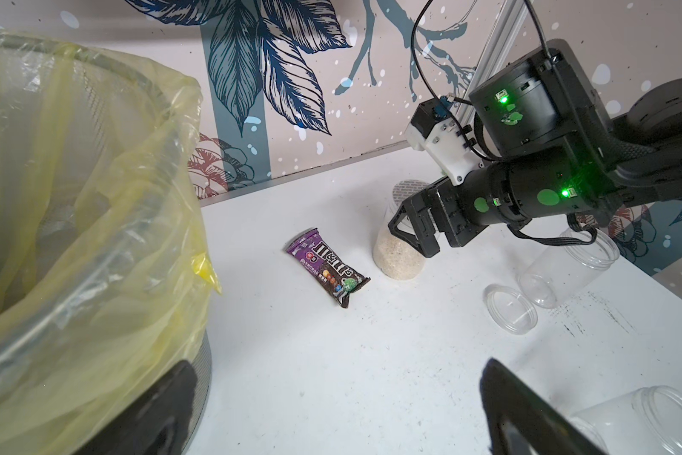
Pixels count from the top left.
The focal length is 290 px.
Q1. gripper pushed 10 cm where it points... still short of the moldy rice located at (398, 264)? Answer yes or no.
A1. Yes

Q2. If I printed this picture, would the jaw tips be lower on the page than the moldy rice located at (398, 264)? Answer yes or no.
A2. Yes

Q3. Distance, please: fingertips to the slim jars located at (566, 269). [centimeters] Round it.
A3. 44

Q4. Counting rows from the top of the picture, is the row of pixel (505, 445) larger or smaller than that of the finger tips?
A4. Larger

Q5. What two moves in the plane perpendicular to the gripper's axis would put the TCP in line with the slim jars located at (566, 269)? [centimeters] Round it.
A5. right: 32 / down: 16

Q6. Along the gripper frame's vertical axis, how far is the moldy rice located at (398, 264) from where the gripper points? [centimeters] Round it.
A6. down: 17

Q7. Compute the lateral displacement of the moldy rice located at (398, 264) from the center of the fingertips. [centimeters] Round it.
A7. right: 9

